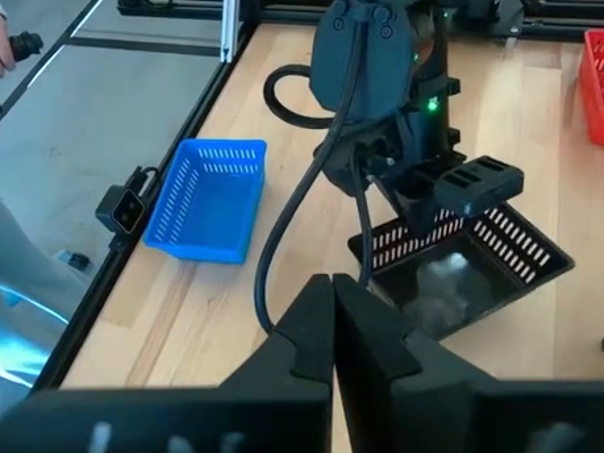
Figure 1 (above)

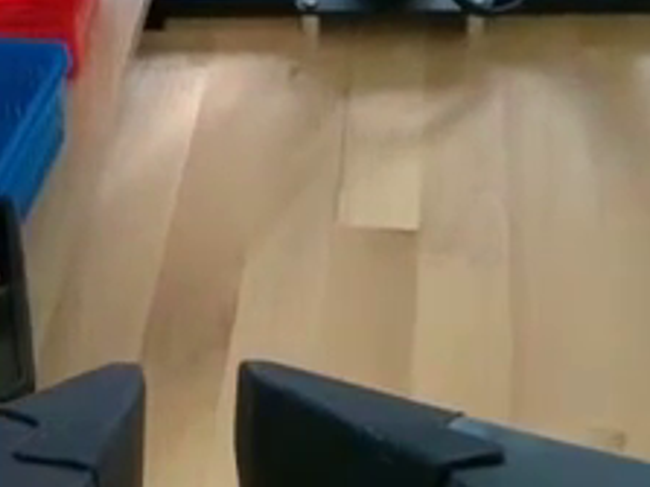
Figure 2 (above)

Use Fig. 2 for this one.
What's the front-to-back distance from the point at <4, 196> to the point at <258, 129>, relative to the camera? 17.1 cm
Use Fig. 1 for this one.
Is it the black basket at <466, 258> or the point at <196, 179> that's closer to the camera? the black basket at <466, 258>
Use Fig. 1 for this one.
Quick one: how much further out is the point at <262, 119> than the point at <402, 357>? 55.1 cm
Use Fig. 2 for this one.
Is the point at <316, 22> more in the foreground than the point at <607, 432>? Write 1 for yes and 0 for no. 0
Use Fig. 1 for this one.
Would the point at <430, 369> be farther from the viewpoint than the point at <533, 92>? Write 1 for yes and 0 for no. 0
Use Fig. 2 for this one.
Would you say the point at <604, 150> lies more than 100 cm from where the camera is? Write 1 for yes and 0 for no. 0
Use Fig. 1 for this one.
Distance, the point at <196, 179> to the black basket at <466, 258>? 34.2 cm
